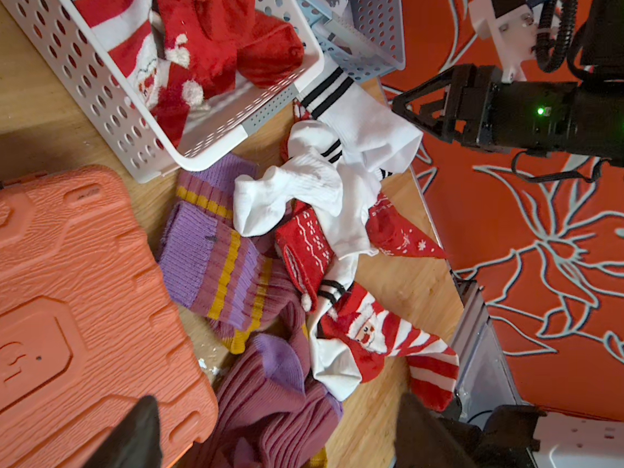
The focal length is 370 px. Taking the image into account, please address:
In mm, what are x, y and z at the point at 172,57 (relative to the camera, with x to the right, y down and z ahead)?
(-116, -136, 284)

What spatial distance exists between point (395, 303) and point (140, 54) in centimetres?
43.4

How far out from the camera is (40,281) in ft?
0.621

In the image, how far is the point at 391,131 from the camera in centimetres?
43.5

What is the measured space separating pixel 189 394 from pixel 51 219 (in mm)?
134

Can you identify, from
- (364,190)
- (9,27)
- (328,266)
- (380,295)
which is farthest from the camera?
(380,295)

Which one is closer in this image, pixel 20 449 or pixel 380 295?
pixel 20 449

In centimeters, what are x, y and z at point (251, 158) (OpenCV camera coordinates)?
(-6.6, -7.6, 38.3)

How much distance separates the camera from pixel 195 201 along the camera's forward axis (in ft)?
1.044

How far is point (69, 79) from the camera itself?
24.0 centimetres

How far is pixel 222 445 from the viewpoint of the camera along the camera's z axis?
0.998 ft

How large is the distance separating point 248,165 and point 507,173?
477 millimetres

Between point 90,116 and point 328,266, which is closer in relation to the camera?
point 90,116

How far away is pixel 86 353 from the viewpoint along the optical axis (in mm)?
203

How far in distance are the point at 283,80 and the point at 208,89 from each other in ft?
0.286

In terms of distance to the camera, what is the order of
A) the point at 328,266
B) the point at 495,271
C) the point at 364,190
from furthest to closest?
the point at 495,271
the point at 364,190
the point at 328,266

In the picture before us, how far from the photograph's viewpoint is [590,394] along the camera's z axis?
0.740m

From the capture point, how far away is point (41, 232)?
19.1cm

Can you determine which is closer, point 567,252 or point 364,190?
point 364,190

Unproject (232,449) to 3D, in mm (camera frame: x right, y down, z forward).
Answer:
(-66, 160, 304)

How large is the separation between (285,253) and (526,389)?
2.295 feet

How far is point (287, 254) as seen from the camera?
0.349m

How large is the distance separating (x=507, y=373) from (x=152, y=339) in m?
0.766
